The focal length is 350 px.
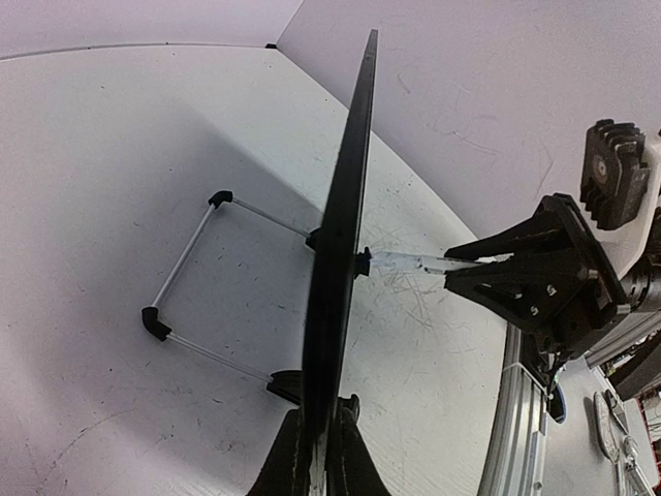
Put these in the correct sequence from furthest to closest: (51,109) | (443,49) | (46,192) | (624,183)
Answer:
(443,49) → (51,109) → (46,192) → (624,183)

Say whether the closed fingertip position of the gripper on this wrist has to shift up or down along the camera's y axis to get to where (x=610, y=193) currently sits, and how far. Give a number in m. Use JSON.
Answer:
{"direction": "up", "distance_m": 0.075}

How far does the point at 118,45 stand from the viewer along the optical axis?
417 millimetres

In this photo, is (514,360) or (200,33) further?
(200,33)

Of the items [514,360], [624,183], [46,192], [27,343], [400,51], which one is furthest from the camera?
[400,51]

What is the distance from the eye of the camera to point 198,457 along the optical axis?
18.5 centimetres

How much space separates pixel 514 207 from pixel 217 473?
67.0 centimetres

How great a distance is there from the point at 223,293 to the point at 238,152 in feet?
0.639

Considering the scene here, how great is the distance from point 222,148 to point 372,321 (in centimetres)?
25.7

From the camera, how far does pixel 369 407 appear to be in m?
0.281

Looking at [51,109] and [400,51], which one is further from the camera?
[400,51]

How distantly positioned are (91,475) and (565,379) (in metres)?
0.730

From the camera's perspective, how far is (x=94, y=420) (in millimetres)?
162

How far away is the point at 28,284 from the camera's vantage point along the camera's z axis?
0.182 m

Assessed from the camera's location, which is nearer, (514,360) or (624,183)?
(624,183)

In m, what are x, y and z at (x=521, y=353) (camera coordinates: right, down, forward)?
(0.305, 0.172, 0.461)

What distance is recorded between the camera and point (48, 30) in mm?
306

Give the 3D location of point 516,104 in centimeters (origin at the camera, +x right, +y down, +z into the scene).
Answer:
(36.6, -25.6, 55.7)

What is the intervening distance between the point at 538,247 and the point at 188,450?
10.05 inches

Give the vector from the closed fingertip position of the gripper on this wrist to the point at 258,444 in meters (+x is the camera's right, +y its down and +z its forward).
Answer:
(-0.044, 0.088, 0.119)

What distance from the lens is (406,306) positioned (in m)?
0.398

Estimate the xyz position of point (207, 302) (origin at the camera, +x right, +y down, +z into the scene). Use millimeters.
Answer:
(-89, 47, 262)

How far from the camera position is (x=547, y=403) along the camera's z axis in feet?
1.392

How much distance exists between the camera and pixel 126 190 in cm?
27.9

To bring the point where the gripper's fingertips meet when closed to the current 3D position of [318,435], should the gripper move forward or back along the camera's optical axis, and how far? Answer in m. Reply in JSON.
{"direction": "back", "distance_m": 0.025}

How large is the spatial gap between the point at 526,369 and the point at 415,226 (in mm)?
282

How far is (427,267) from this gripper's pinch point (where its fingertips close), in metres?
0.122
